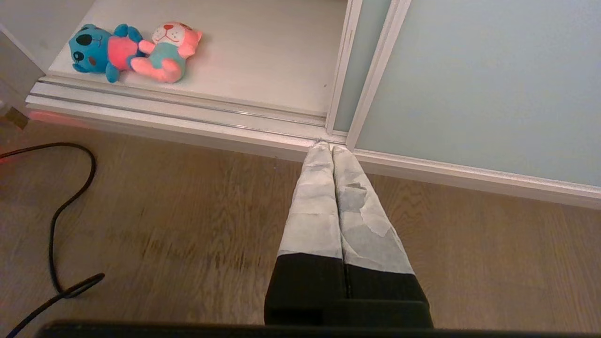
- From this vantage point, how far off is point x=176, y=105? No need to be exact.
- 0.77 m from the camera.
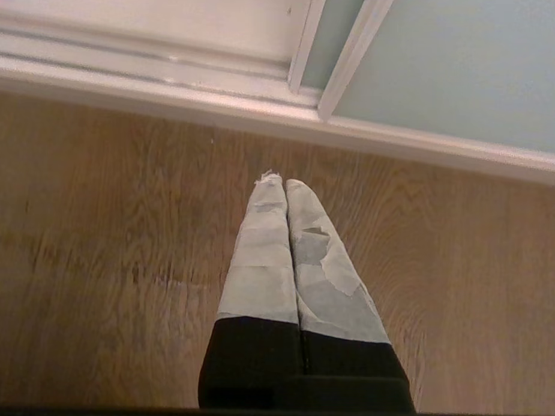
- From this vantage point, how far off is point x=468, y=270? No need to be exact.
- 0.71 m from the camera.
